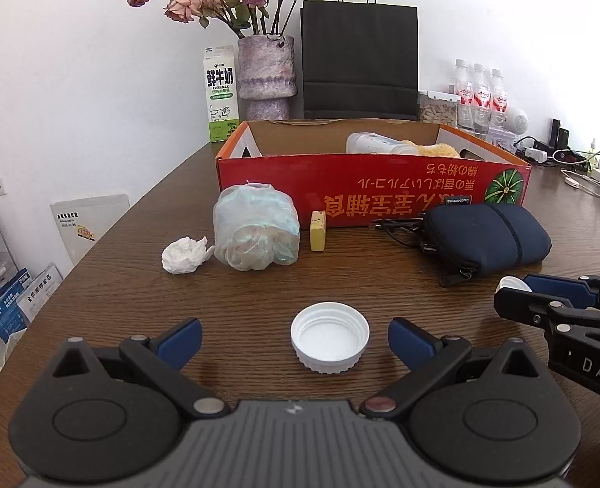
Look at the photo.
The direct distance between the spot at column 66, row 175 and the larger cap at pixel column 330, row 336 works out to 1.103 m.
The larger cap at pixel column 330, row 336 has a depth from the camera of 0.150 m.
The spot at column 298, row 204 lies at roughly 0.251 m from the camera.
